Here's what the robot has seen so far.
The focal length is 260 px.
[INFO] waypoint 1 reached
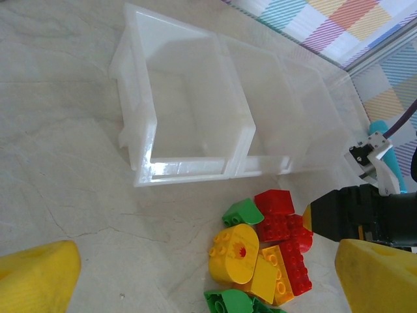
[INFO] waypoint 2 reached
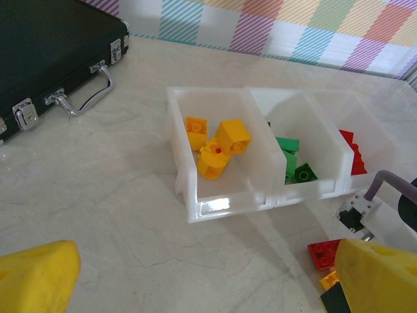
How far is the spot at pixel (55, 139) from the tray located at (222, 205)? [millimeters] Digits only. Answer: 246
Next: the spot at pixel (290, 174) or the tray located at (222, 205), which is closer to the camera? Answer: tray located at (222, 205)
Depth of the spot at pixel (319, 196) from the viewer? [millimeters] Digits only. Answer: 370
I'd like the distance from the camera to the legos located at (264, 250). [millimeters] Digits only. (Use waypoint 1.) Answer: 313
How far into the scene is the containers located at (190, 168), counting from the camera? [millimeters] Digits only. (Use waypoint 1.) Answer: 266
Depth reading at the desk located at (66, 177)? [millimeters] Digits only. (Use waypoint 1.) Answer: 235
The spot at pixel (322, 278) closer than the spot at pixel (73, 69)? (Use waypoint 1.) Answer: no
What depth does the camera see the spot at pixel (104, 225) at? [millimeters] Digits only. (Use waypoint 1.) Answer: 237
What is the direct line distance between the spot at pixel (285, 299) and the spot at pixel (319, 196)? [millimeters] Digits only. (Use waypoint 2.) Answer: 149
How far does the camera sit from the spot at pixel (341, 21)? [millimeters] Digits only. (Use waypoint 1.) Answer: 681
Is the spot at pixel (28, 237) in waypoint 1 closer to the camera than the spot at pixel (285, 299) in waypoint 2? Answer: yes
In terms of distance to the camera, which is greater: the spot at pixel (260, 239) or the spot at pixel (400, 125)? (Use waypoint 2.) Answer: spot at pixel (400, 125)
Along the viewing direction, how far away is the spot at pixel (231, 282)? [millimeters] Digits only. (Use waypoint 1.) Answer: 264
